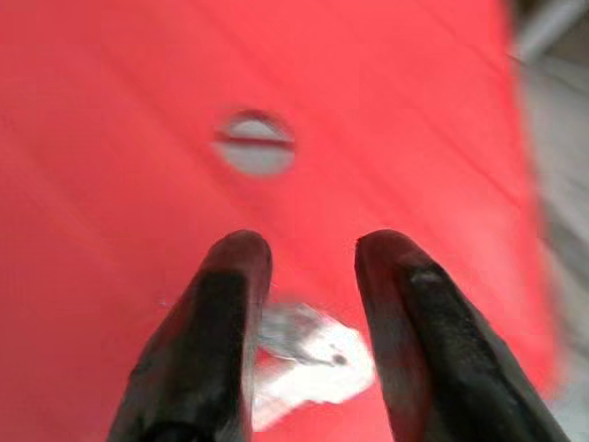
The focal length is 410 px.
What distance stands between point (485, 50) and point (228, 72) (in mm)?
128

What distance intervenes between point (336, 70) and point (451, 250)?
0.309 feet

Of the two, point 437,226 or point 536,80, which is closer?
point 437,226

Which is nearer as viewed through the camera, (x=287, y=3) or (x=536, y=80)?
(x=287, y=3)

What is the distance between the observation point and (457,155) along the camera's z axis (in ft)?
0.591

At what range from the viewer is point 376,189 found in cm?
16.9

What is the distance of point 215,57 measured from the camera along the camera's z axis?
0.176m

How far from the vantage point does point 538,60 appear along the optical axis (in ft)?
2.743

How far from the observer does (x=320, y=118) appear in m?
0.176

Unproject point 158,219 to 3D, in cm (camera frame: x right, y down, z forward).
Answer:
(-5.1, -0.1, 15.0)

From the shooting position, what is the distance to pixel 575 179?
2.599 ft

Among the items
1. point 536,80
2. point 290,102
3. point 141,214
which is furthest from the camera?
point 536,80

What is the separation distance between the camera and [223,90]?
0.567ft

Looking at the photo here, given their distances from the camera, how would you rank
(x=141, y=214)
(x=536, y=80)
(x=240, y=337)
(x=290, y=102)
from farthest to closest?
(x=536, y=80) > (x=290, y=102) > (x=141, y=214) > (x=240, y=337)

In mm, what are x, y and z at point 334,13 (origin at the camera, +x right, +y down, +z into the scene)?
(19, -97, 189)

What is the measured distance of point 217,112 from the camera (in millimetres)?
171

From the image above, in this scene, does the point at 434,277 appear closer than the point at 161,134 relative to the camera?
Yes

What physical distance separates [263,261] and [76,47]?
0.467ft

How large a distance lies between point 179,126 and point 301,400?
0.373 ft

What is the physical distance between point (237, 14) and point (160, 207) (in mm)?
96

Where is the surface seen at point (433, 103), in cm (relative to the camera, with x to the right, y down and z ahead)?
(6.4, -5.4, 18.7)

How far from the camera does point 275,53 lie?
0.590ft

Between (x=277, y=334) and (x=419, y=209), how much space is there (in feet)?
0.266
